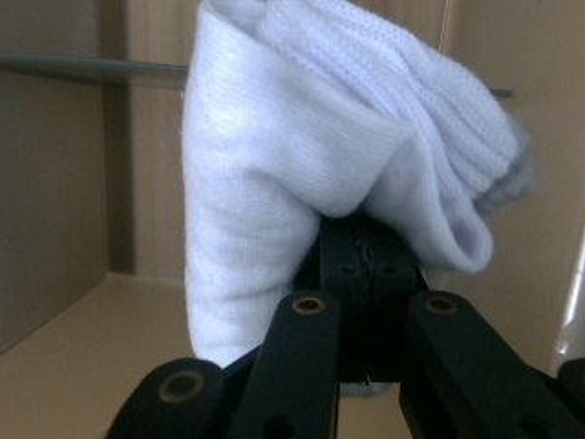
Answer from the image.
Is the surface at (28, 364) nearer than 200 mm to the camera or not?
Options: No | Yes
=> Yes
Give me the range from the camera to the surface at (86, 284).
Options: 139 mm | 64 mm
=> 139 mm
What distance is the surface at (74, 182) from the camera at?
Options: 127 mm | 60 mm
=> 127 mm
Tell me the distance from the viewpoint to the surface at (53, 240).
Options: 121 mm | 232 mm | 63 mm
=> 121 mm
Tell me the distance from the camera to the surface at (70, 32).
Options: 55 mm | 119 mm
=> 119 mm
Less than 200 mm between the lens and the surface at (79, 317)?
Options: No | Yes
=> Yes
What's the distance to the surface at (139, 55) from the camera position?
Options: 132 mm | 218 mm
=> 132 mm
